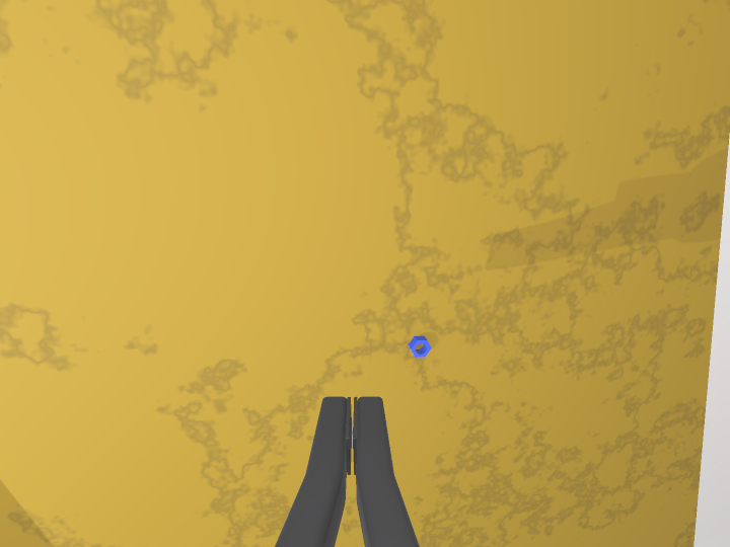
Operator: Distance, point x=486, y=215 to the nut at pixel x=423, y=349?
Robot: 7.5 centimetres
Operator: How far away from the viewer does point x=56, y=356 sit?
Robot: 17.2 centimetres
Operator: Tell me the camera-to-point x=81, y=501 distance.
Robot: 19.7 centimetres
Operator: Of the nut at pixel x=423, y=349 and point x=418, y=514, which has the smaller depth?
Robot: the nut at pixel x=423, y=349
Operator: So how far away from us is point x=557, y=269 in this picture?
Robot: 21.6 centimetres
